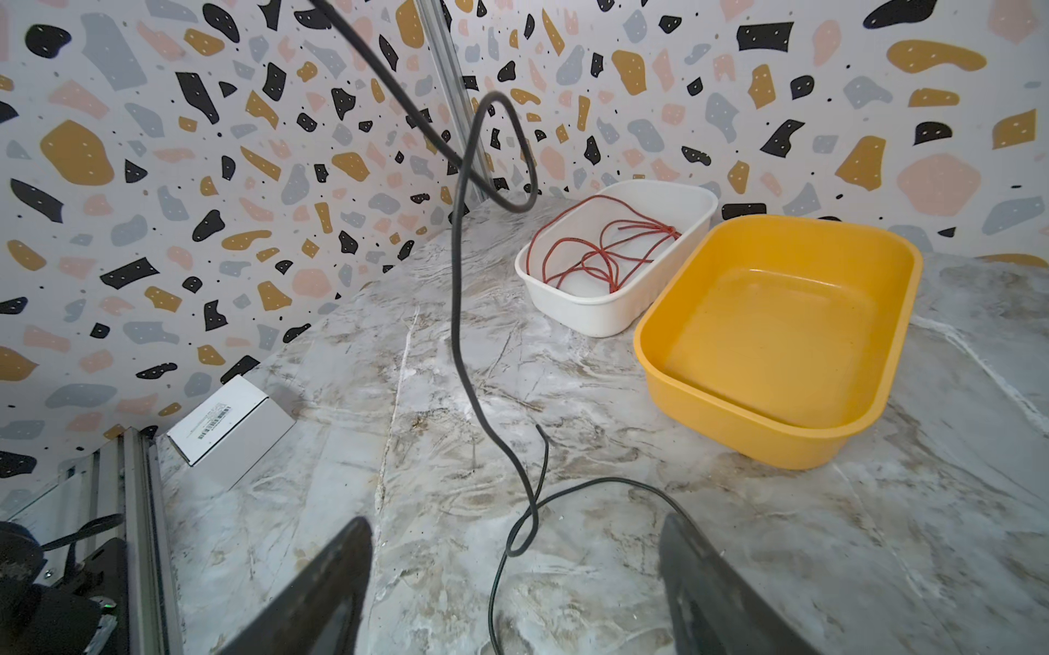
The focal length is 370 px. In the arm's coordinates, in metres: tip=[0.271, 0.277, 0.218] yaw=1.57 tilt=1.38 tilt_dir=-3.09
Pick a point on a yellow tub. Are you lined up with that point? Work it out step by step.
Yellow tub: at (770, 335)
Spot straight below the gripper: below the picture
Offset right in the picture ≈ 0.209 m
Offset up in the picture ≈ 0.228 m
Picture right, in the arm's axes = (cos(yaw), sin(yaw)) = (cos(1.57), sin(1.57)) = (0.001, 1.000)
Picture up, in the arm's axes = (-sin(yaw), cos(yaw)) = (-1.000, 0.001)
Move = offset right · picture right + offset up · picture up = 0.209 · (0.001, 1.000) + 0.228 · (-1.000, 0.001) = (-0.228, 0.209) m
Target = tip + move = (0.271, 0.277) + (-0.228, 0.209) = (0.043, 0.486) m
Length of the move = √((-0.228)² + 0.209²) = 0.309 m
Lined up (within 0.02 m)? 0.309 ≥ 0.02, so no
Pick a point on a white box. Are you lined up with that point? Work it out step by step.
White box: at (227, 433)
Spot straight below the gripper: below the picture
Offset right in the picture ≈ -0.355 m
Offset up in the picture ≈ 0.203 m
Picture right, in the arm's axes = (cos(yaw), sin(yaw)) = (cos(1.57), sin(1.57)) = (0.001, 1.000)
Picture up, in the arm's axes = (-sin(yaw), cos(yaw)) = (-1.000, 0.001)
Move = offset right · picture right + offset up · picture up = -0.355 · (0.001, 1.000) + 0.203 · (-1.000, 0.001) = (-0.203, -0.355) m
Target = tip + move = (0.271, 0.277) + (-0.203, -0.355) = (0.068, -0.078) m
Length of the move = √((-0.203)² + (-0.355)²) = 0.409 m
Lined up (within 0.02 m)? 0.409 ≥ 0.02, so no
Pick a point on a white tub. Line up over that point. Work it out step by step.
White tub: at (599, 312)
Spot straight below the gripper: below the picture
Offset right in the picture ≈ 0.054 m
Offset up in the picture ≈ 0.259 m
Picture right, in the arm's axes = (cos(yaw), sin(yaw)) = (cos(1.57), sin(1.57)) = (0.001, 1.000)
Picture up, in the arm's axes = (-sin(yaw), cos(yaw)) = (-1.000, 0.001)
Move = offset right · picture right + offset up · picture up = 0.054 · (0.001, 1.000) + 0.259 · (-1.000, 0.001) = (-0.259, 0.054) m
Target = tip + move = (0.271, 0.277) + (-0.259, 0.054) = (0.012, 0.331) m
Length of the move = √((-0.259)² + 0.054²) = 0.265 m
Lined up before the move (within 0.02 m)? 0.265 ≥ 0.02, so no
